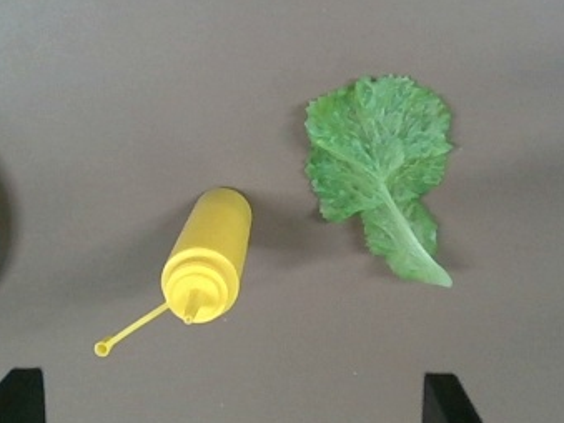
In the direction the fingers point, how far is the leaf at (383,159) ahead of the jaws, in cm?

32.8

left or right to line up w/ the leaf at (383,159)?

right

